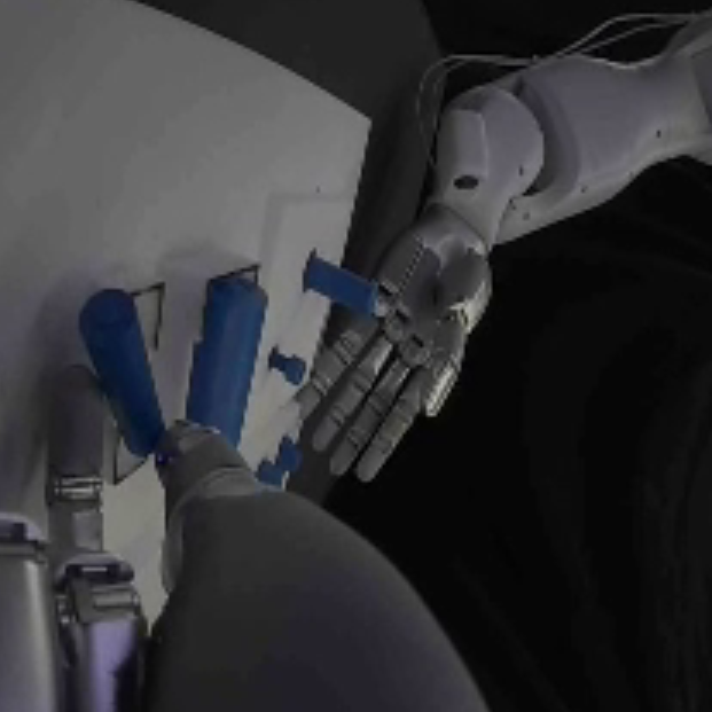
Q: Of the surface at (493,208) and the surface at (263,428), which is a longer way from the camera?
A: the surface at (493,208)
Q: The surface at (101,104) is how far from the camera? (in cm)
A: 12.2 centimeters
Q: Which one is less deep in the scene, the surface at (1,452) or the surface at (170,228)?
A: the surface at (1,452)
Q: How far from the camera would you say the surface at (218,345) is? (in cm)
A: 18.1 centimeters
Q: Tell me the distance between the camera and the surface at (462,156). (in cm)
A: 41.7 centimeters
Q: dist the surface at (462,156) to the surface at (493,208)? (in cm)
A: 4.3 centimeters
